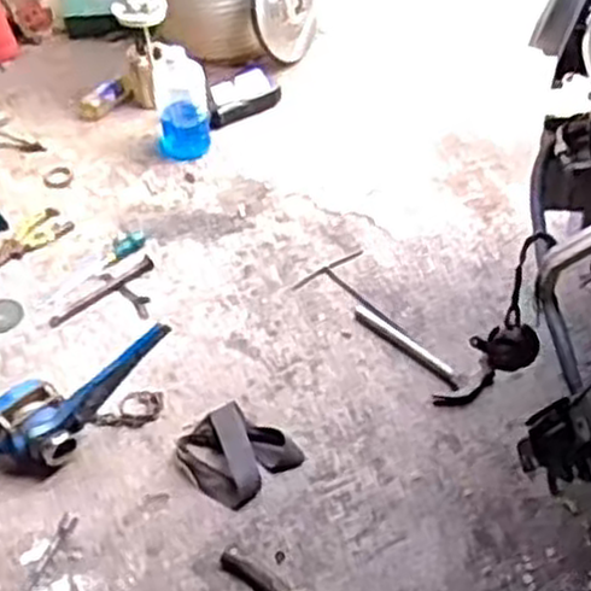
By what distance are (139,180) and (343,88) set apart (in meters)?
0.608

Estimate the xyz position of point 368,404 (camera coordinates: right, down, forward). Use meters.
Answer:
(0.145, 0.214, 1.807)

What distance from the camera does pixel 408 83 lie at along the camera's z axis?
8.174ft

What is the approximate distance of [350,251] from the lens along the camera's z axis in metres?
2.103

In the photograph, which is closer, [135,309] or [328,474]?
[328,474]

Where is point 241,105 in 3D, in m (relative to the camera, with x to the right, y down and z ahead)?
(-0.124, -0.467, 2.355)

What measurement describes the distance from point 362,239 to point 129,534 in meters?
0.838

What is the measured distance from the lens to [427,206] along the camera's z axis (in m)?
2.177

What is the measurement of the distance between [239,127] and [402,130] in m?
0.408

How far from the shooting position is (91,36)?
271.1cm

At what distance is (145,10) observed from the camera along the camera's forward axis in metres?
2.314

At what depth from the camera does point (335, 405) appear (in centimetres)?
181.1

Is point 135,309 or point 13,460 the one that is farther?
point 135,309

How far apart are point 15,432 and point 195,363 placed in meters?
0.364

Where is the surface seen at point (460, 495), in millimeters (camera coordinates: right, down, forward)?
(299, 363, 1640)

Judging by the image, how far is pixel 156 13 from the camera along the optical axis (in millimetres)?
2326

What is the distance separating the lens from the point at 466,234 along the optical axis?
209.7 centimetres

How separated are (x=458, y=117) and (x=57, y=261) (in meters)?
1.049

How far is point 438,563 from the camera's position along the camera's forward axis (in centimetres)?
155.7

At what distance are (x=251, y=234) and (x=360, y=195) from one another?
0.284 metres

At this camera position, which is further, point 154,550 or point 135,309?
point 135,309
